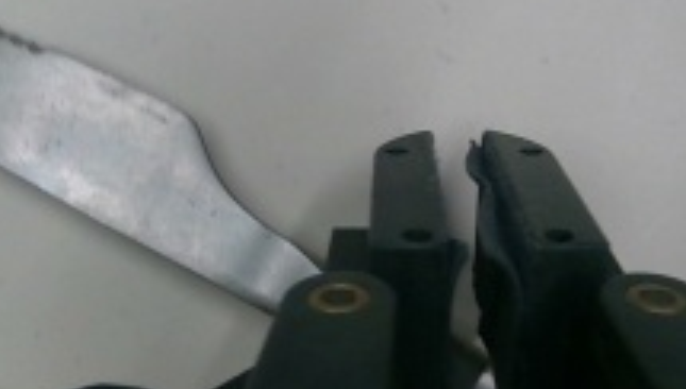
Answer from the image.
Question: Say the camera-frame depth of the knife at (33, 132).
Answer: approximately 4.6 inches

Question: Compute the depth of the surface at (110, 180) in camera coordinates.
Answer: approximately 4.6 inches

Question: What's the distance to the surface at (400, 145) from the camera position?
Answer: approximately 4.2 inches

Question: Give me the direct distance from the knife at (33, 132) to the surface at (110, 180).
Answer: approximately 0.6 inches

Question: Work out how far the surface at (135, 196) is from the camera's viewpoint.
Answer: approximately 4.6 inches

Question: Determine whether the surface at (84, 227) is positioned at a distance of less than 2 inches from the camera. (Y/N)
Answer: N

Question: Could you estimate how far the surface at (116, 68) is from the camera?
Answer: approximately 4.7 inches

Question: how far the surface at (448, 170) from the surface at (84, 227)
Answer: approximately 2.3 inches

